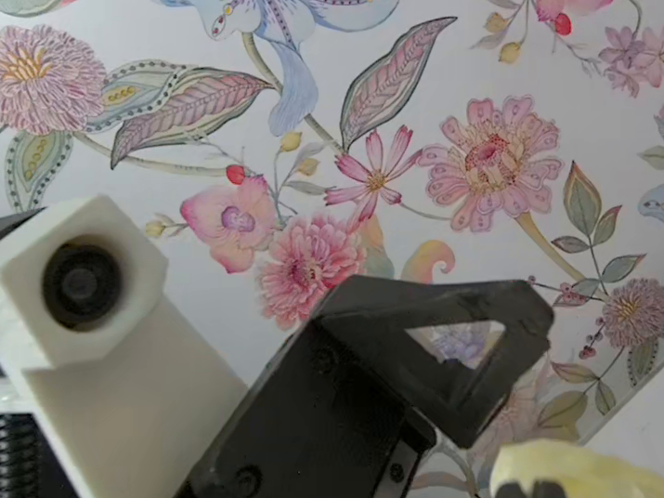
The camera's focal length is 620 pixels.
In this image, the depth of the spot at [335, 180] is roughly sixty-five centimetres.
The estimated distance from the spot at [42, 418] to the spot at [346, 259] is fifty-two centimetres.
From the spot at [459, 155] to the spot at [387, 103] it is nine centimetres.
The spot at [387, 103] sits sixty-two centimetres from the camera.
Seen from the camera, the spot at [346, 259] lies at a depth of sixty-eight centimetres.
